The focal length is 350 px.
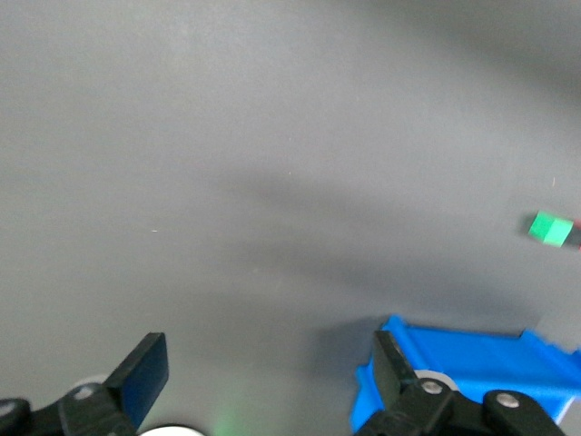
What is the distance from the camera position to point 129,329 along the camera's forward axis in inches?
22.12

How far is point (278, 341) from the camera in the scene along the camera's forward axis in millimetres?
602

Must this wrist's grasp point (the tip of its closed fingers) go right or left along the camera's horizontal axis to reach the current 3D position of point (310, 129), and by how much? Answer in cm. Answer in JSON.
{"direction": "right", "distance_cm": 3.4}

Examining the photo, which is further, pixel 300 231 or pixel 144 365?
pixel 300 231

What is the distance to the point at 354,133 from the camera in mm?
486

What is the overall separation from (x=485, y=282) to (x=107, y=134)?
63.1 cm

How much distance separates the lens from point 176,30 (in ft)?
1.371

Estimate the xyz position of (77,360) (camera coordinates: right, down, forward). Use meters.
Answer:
(-0.354, 0.227, 0.572)

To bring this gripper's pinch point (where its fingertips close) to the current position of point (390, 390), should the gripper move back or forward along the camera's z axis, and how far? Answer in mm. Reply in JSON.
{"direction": "back", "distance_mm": 40}

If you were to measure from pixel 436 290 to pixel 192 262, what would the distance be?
15.98 inches

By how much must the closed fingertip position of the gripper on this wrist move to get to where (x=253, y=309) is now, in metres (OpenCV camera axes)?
(-0.054, 0.080, 0.409)

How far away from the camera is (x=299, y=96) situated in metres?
0.460

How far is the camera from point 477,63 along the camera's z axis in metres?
0.468

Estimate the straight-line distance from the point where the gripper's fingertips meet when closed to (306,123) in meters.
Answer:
0.367

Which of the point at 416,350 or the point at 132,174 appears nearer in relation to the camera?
the point at 132,174

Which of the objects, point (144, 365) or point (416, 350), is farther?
point (416, 350)

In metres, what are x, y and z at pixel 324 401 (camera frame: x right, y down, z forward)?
(0.059, 0.340, 0.664)

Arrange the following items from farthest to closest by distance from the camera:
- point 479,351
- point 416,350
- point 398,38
point 479,351 → point 416,350 → point 398,38

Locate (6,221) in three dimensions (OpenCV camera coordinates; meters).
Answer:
(-0.394, -0.001, 0.479)

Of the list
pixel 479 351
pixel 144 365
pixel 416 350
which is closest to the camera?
pixel 144 365

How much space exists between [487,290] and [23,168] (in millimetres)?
735

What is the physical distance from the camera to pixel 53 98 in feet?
1.412

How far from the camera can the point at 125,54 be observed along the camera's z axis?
42.1 cm

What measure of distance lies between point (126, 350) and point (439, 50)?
0.649 m

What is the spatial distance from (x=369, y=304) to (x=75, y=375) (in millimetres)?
507

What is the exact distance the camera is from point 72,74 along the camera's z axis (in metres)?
0.423

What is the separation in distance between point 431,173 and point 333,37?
23.7cm
